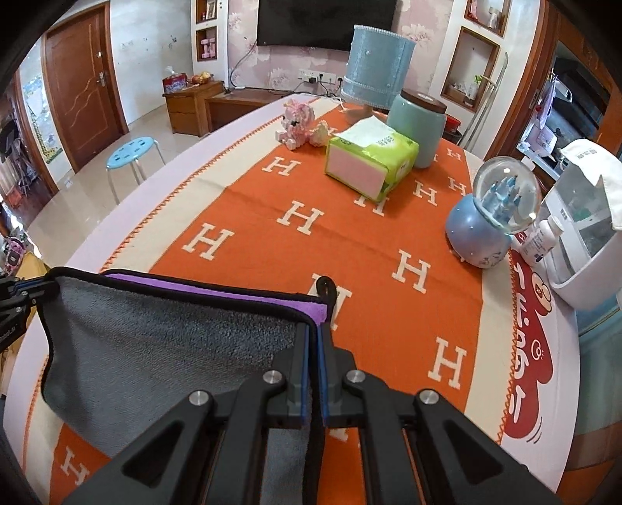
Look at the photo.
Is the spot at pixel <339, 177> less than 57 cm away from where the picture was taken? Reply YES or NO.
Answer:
YES
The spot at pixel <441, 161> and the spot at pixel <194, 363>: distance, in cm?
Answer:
56.4
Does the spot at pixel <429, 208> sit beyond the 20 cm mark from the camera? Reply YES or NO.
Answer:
YES
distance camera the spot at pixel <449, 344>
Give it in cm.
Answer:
21.5
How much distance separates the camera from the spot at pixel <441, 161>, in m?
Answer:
0.438
